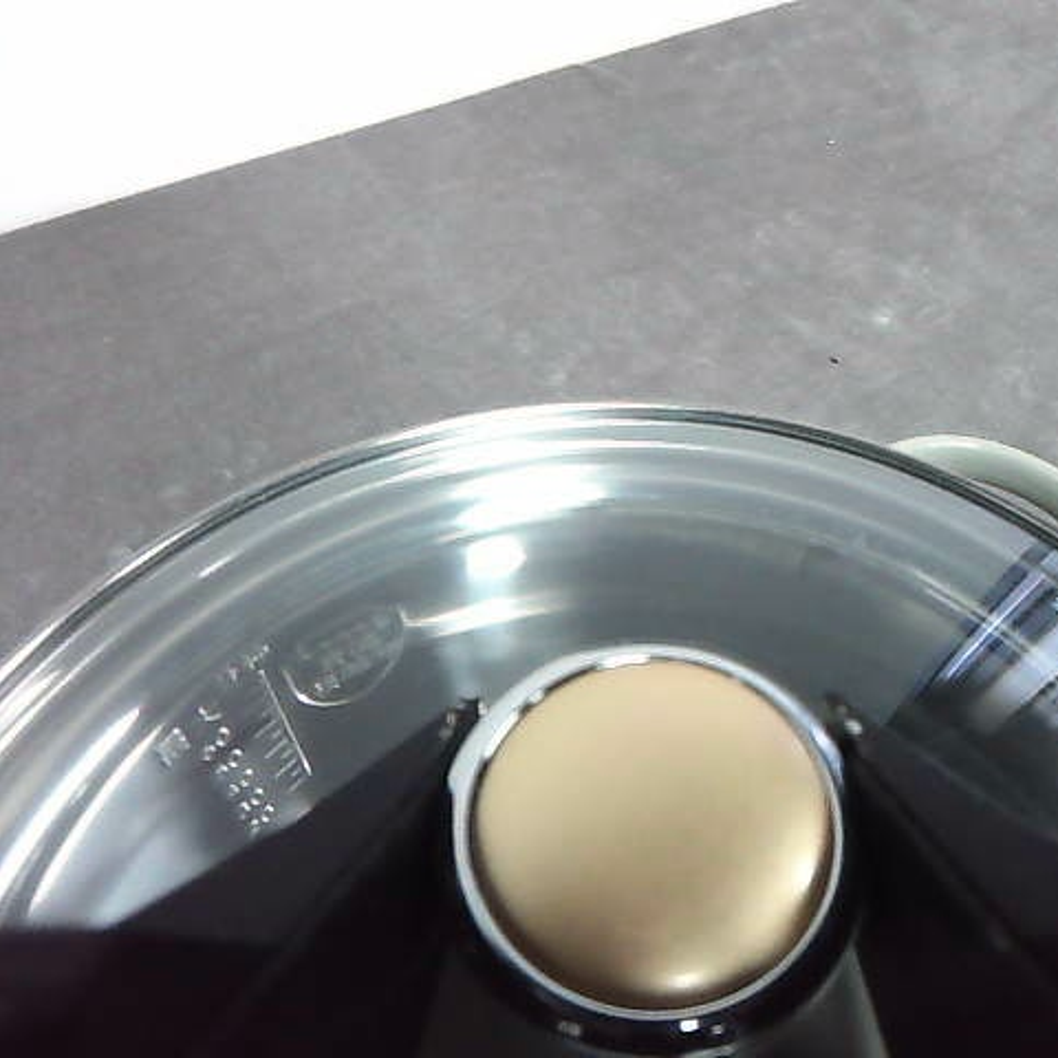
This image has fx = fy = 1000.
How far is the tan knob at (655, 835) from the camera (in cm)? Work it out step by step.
True size ~ 4.0 cm
Endpoints: (529, 709), (781, 962)
Size in pixels = sqrt((781 - 529)**2 + (962 - 709)**2) = 357 px
Depth = focal length * true size / size in pixels = 1000 * 4.0 / 357 = 11.2 cm
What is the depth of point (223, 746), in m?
0.194
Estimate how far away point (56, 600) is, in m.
0.355
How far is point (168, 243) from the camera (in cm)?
48.4
